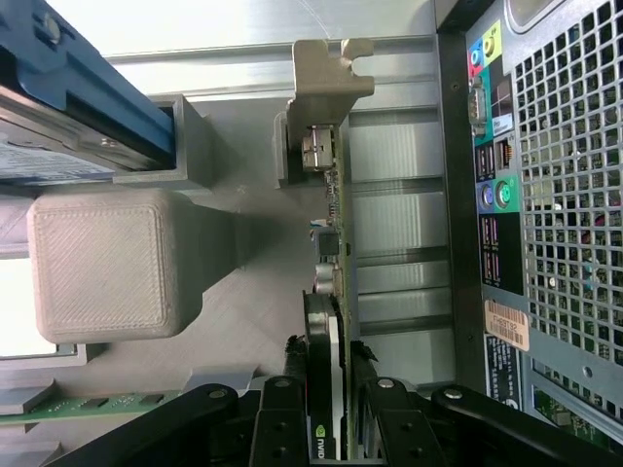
Question: Estimate how far from the lens the point at (x=263, y=139) is.
[a] 0.330m [b] 0.087m [c] 0.211m [d] 0.136m
Answer: c

Question: Compute the norm of the vector from the point at (x=35, y=448) to the point at (x=405, y=330).
[a] 0.215m [b] 1.411m [c] 0.754m [d] 0.403m
Answer: a

Question: Would the point at (x=125, y=199) be more than 0.1m from the camera in this shot?
[a] No [b] Yes
Answer: a

Question: How far is the point at (x=280, y=286) from the point at (x=263, y=139)?
[a] 0.038m [b] 0.387m [c] 0.082m [d] 0.178m
Answer: c

Question: What's the z-distance of the point at (x=35, y=448) from the camera?
[a] 0.113m [b] 0.208m
Answer: b

